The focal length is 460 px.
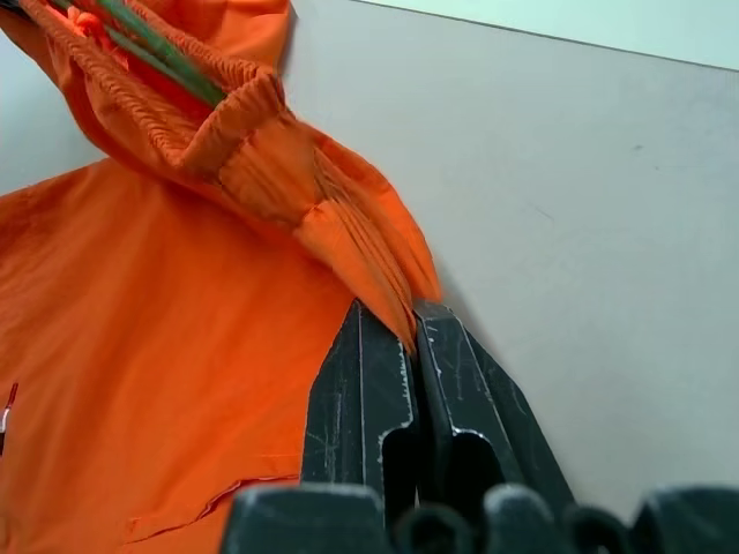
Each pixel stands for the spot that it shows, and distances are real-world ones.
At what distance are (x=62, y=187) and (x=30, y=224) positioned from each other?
1.08 inches

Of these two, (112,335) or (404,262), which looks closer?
(404,262)

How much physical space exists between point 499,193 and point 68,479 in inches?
8.80

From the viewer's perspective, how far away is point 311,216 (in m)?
0.086

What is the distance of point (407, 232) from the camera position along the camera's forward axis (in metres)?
0.102

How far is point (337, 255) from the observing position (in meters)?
0.081

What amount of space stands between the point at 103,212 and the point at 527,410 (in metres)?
0.255

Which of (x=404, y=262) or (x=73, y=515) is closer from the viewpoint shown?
(x=404, y=262)

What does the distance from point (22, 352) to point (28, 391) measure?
0.028 meters

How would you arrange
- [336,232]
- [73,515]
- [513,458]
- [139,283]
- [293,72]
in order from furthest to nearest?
[293,72] > [139,283] > [73,515] > [336,232] > [513,458]

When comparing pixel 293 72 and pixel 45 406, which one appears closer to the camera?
pixel 45 406

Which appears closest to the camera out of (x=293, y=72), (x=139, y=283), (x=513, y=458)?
(x=513, y=458)

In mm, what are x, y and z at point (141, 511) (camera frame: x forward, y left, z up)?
(161, 79, -83)

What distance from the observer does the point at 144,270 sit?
221 millimetres

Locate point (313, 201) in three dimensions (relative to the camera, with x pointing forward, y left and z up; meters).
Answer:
(0.088, 0.010, 0.014)

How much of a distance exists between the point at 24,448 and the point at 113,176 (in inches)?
5.82

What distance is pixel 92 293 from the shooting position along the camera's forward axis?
0.732 ft

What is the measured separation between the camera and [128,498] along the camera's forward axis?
0.165m

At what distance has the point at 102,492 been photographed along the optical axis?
170mm

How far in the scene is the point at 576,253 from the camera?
0.206 metres

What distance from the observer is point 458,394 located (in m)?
0.063

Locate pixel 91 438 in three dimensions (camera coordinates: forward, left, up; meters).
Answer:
(0.183, 0.110, -0.065)

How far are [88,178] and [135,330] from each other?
118mm
